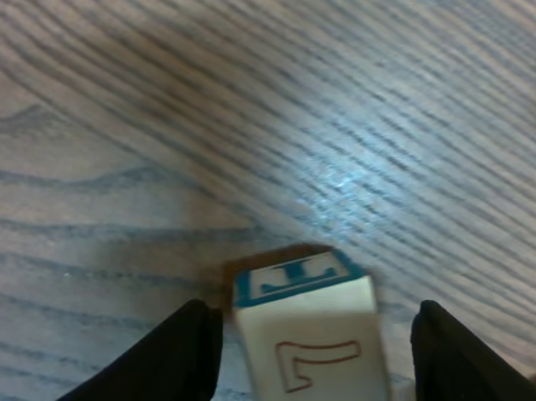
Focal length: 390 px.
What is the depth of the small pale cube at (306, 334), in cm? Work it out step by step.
Real span ~ 2.9 cm
Opposite edges: (245, 346), (379, 321)
Apparent span = sqrt((379 - 245)**2 + (346 - 321)**2) = 136 px
Depth = focal length * real span / apparent span = 390 * 2.9 / 136 = 8.3 cm
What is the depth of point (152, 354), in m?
0.067
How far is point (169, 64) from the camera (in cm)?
10.6
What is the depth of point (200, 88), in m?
0.107
